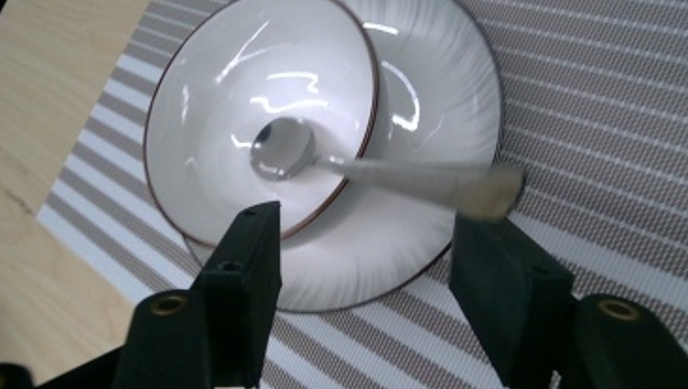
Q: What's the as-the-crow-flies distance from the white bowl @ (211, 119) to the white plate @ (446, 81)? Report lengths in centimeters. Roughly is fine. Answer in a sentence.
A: That's roughly 12 centimetres.
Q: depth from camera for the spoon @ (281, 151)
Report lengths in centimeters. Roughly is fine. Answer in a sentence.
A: It's roughly 20 centimetres from the lens.
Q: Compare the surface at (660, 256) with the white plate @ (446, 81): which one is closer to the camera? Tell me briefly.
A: Looks like the surface at (660, 256).
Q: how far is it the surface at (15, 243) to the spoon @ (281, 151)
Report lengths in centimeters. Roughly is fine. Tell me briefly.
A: Straight line: 27 centimetres.
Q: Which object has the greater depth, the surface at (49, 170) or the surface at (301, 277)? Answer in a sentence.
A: The surface at (49, 170) is deeper.
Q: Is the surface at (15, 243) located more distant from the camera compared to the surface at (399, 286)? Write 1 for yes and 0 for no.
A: 1
